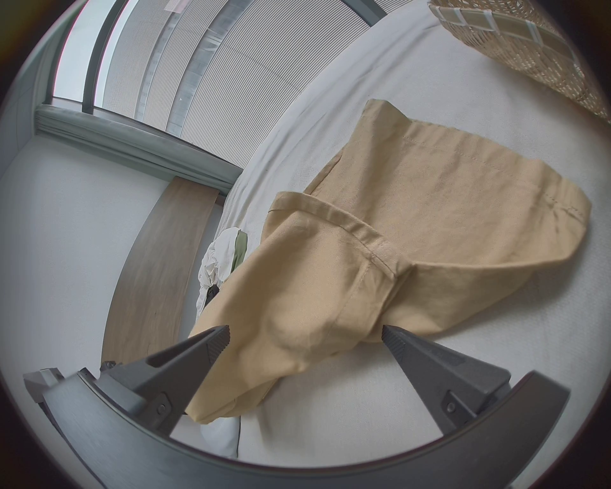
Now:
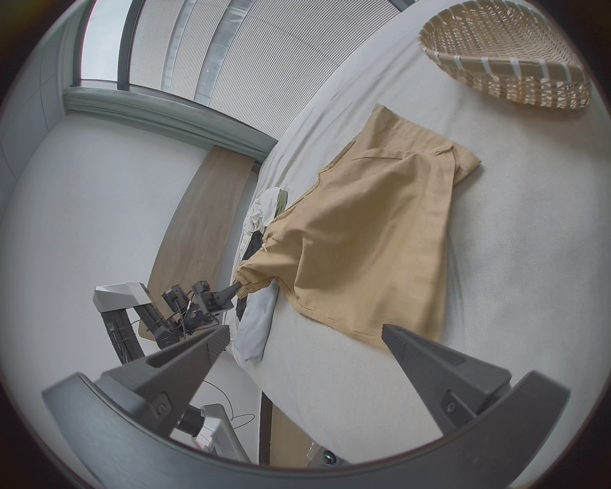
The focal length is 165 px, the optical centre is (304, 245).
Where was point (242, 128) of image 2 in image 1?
[204, 156]
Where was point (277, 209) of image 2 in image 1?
[234, 259]
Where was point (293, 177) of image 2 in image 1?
[254, 215]
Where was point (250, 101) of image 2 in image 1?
[213, 127]
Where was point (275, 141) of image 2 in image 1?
[240, 170]
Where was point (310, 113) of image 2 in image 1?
[275, 136]
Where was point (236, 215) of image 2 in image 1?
[198, 255]
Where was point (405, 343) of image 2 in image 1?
on the gripper
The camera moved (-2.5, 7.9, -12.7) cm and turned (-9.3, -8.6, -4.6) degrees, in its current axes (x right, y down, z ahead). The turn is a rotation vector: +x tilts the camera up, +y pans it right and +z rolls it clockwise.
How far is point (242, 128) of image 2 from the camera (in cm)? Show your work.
In image 1: (204, 156)
Lens distortion: too large to triangulate
Estimated depth: about 109.0 cm
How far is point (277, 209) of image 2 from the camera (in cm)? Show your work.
In image 1: (234, 259)
Lens distortion: small
With the camera's turn undone = (234, 259) rotated by (9.3, 8.6, 4.6) degrees = (262, 228)
Parallax in y = 228 - 209 = 19 px
Pixels from centre = 228 - 245 = -17 px
Depth = (focal length * move down - pixels from centre * move ahead) / parallax = (165 * 7.9 - (-17) * (-12.7)) / 19 = (1303.5 - 215.9) / 19 = 1087.6 / 19 = 57.2 cm
